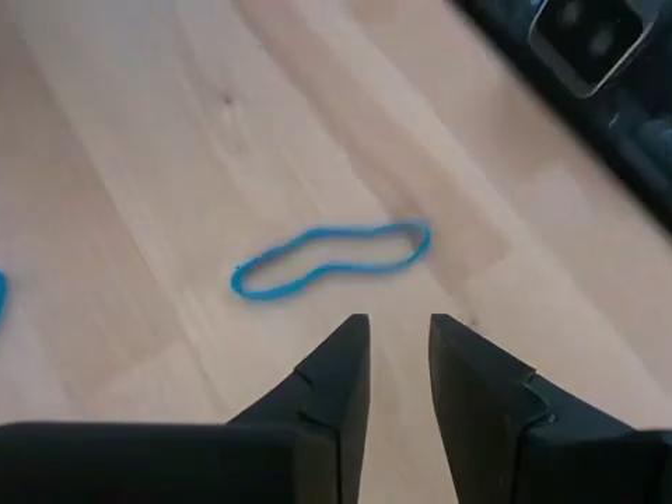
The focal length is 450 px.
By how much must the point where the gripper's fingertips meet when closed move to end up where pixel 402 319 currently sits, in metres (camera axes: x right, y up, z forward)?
(0.011, -0.006, 0.067)

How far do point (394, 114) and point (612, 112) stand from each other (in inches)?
3.78

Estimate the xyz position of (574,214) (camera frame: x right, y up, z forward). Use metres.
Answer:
(0.103, 0.016, 0.190)

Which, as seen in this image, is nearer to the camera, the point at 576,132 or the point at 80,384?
the point at 80,384

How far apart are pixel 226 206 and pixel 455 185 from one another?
3.87 inches

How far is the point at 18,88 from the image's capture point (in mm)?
213

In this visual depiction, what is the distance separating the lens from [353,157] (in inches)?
7.84

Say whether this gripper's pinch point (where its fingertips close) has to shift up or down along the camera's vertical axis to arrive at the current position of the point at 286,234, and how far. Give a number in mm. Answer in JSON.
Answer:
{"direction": "up", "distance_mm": 27}

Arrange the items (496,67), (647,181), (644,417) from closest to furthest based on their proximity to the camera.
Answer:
(644,417), (647,181), (496,67)

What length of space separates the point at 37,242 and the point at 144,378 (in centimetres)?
7.4

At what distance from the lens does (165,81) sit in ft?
0.701

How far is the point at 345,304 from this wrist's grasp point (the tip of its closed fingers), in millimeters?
70

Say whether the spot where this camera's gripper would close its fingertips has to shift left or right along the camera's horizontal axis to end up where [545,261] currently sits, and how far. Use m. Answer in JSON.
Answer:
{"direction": "right", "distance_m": 0.071}

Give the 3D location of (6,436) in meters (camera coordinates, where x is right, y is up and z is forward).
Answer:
(-0.026, -0.014, 0.036)

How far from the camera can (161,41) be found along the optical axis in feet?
0.727

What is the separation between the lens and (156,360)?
0.172 m

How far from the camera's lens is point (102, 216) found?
0.192 metres

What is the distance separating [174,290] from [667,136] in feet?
0.706

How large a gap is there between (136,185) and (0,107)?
7.8 cm

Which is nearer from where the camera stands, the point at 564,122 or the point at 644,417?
the point at 644,417

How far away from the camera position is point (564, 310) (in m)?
0.176

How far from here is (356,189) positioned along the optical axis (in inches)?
7.64

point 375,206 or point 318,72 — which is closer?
point 375,206

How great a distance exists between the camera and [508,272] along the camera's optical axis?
0.595 feet

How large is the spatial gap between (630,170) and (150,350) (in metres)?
0.215

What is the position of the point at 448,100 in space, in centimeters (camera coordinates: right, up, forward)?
(5.3, 7.1, 20.9)

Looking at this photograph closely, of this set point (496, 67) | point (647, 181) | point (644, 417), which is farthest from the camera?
point (496, 67)
